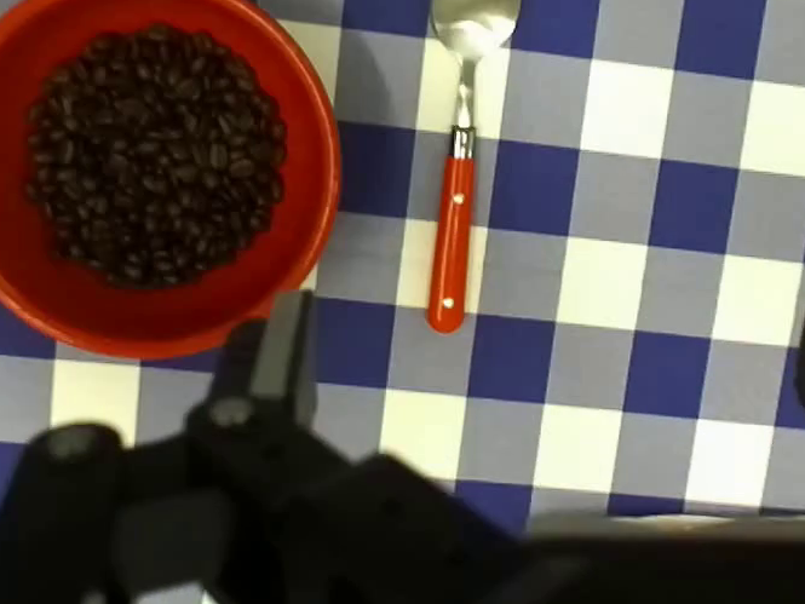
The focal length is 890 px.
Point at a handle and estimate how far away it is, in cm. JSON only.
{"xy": [453, 237], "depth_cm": 41.9}
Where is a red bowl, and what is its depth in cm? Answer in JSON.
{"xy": [168, 322], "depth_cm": 39.2}
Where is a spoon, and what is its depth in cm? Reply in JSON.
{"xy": [475, 7], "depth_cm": 40.3}
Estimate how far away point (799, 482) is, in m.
0.463
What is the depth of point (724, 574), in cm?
9.1
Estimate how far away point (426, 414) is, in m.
0.444
